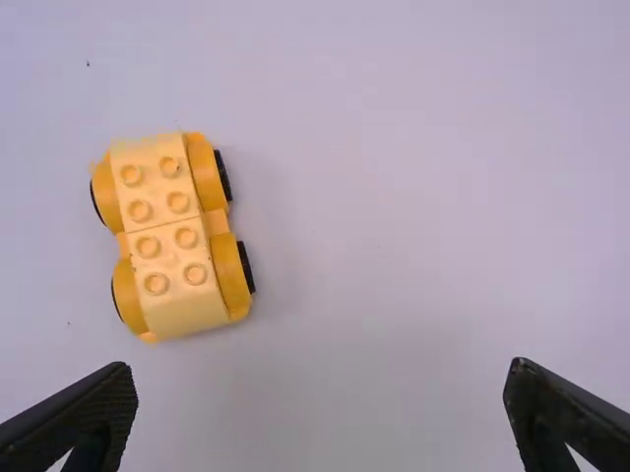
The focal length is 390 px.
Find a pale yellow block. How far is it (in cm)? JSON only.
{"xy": [154, 184], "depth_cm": 16.4}
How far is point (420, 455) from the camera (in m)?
0.20
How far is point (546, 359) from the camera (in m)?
0.21
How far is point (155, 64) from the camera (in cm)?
21.3
